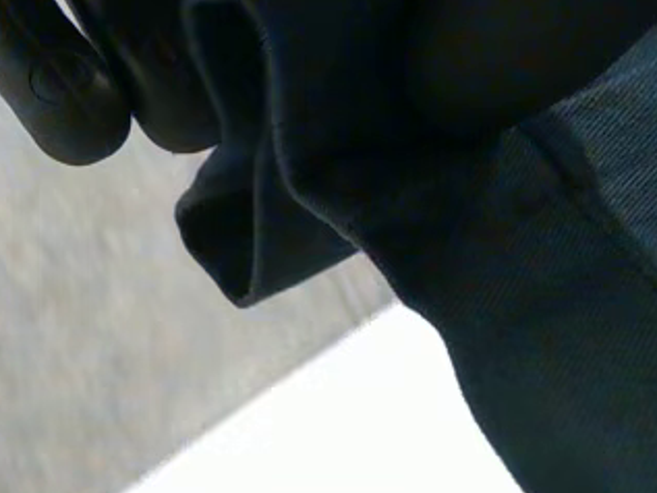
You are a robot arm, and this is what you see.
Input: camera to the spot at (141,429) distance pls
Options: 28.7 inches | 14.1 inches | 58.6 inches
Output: 28.7 inches
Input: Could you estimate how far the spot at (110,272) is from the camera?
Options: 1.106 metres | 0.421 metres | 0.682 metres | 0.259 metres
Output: 0.682 metres
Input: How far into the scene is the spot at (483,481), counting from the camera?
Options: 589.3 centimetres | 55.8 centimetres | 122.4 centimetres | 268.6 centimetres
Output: 55.8 centimetres
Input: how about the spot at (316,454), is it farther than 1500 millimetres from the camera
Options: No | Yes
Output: No
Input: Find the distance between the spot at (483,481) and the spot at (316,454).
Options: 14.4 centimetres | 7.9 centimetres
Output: 14.4 centimetres
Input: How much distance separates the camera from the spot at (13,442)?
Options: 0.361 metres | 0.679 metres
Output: 0.679 metres
